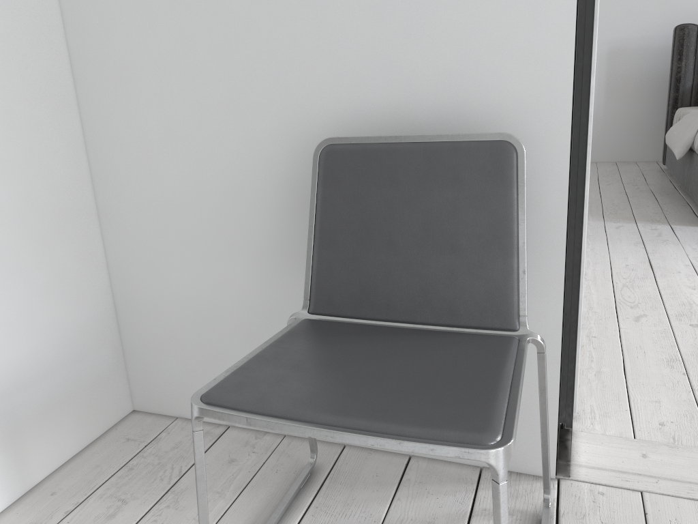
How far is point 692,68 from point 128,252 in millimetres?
4913

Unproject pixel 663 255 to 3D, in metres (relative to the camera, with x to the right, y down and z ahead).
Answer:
(1.52, -0.02, 2.91)

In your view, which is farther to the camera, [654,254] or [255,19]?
[654,254]

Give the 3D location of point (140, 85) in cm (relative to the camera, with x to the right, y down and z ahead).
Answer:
(-51, -42, 147)

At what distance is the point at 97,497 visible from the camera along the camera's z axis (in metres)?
1.43

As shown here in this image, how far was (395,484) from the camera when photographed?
141 cm

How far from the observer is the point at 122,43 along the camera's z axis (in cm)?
146

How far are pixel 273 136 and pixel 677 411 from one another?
129cm

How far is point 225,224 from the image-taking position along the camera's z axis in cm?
150

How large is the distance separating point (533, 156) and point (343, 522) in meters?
0.86

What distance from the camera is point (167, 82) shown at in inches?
56.9

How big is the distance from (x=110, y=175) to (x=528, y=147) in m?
1.05

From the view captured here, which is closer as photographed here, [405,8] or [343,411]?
[343,411]

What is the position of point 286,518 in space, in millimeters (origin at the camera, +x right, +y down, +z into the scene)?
(-136, 563, 1316)

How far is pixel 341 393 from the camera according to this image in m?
0.91

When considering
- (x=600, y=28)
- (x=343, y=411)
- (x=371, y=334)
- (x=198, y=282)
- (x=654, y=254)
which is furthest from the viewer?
(x=600, y=28)

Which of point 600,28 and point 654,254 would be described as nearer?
point 654,254

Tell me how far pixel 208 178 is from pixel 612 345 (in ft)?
4.69

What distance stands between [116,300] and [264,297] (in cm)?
48

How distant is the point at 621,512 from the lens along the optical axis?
1.28 m

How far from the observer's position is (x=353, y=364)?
1008 mm

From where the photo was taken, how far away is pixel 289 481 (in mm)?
1441

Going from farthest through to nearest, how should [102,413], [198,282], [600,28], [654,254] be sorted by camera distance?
[600,28] → [654,254] → [102,413] → [198,282]
